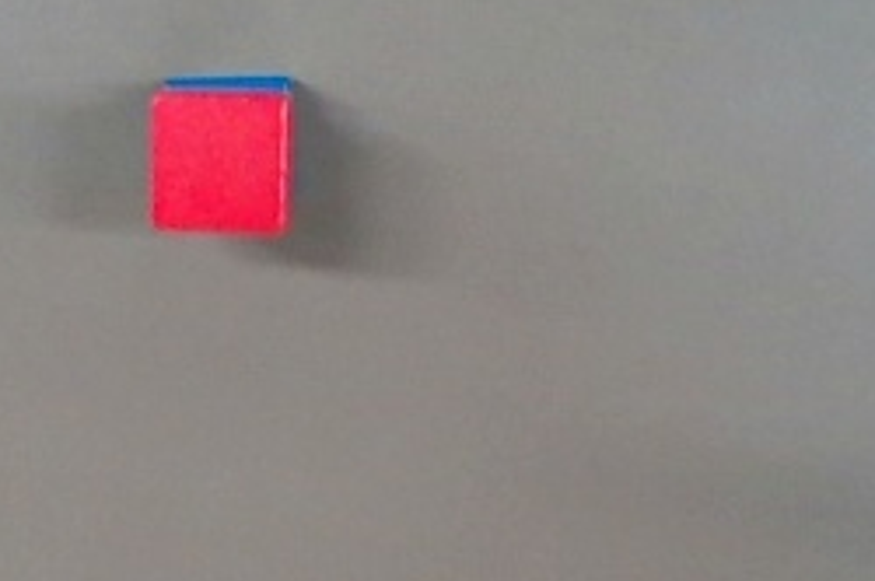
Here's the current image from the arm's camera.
i need the depth for the red block
Roughly is fine. Tell me briefly.

Maybe 49 centimeters.

gripper aperture needed for the red block? Roughly is fine. Tell me briefly.

That'd be about 5 centimeters.

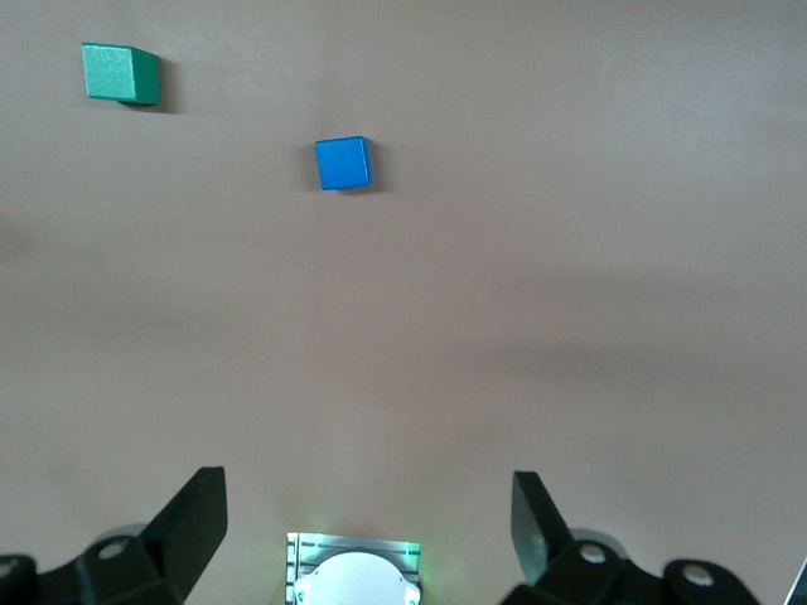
i need the depth for the blue block at (343, 158)
Roughly is fine. Tell me briefly.

Maybe 49 centimeters.

gripper aperture needed for the blue block at (343, 158)? Roughly is fine. Tell me briefly.

That'd be about 5 centimeters.

